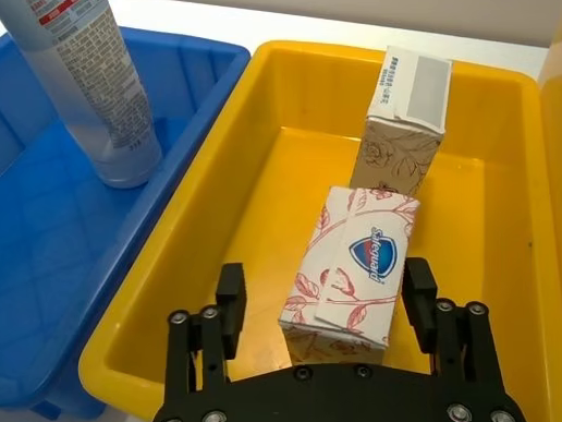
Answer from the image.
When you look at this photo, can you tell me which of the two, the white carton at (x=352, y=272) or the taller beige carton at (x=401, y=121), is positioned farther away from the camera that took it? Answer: taller beige carton
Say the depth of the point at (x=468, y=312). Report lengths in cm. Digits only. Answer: 14.3
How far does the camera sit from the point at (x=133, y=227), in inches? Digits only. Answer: 7.9
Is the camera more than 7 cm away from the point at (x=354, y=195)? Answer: yes
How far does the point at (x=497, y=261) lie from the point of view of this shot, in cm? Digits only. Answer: 24.0
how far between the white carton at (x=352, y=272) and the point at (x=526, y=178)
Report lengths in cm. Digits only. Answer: 13.2
